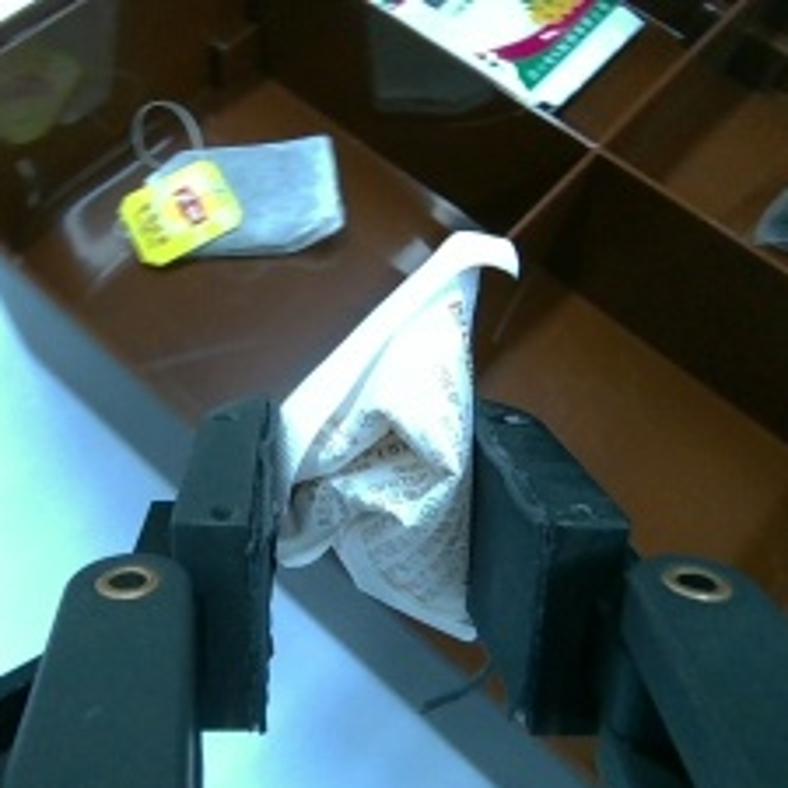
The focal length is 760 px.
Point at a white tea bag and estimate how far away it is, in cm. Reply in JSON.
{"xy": [376, 411], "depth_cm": 9.1}
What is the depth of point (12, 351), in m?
0.218
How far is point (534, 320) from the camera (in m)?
0.224
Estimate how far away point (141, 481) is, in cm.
20.4
